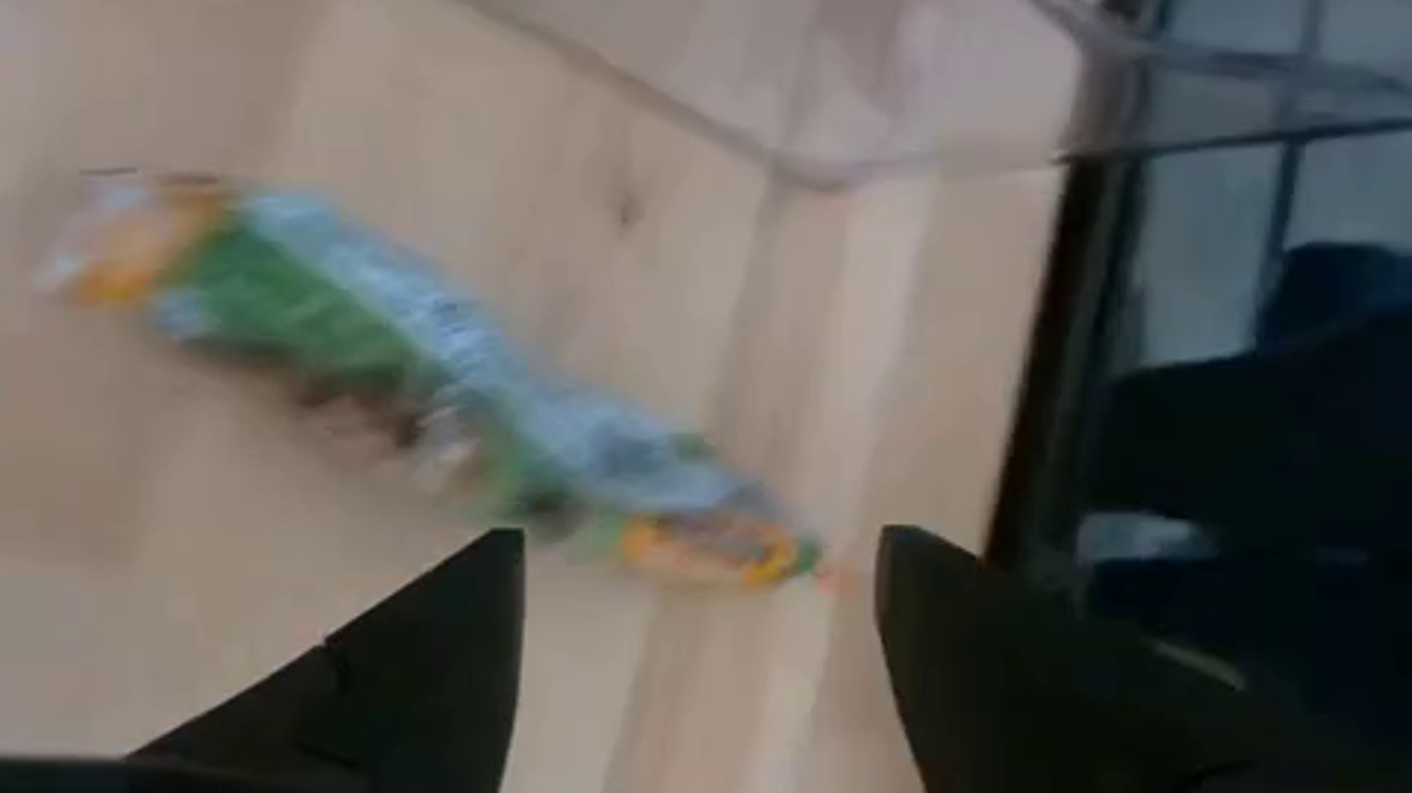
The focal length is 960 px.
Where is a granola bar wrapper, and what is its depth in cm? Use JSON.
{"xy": [263, 278], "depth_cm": 12.6}
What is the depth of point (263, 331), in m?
0.130
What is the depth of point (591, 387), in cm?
18.4
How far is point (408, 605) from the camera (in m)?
0.083
